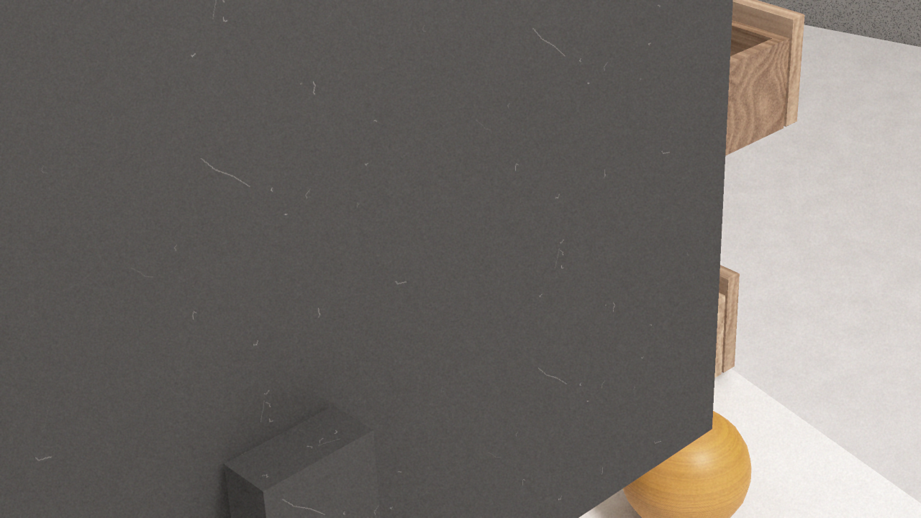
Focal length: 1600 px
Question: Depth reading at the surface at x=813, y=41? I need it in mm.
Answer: about 3906 millimetres

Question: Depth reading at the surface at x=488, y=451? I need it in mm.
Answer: about 739 millimetres

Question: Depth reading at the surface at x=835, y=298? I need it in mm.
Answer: about 2845 millimetres

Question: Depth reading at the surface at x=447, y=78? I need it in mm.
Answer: about 638 millimetres

